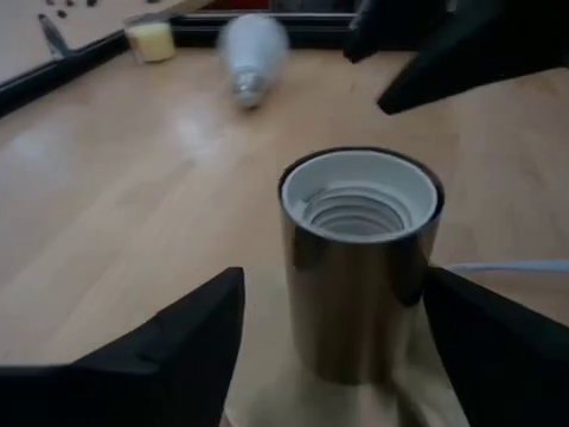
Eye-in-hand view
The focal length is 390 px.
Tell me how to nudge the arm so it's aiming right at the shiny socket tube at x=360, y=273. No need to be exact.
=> 5 mm right, 10 mm up
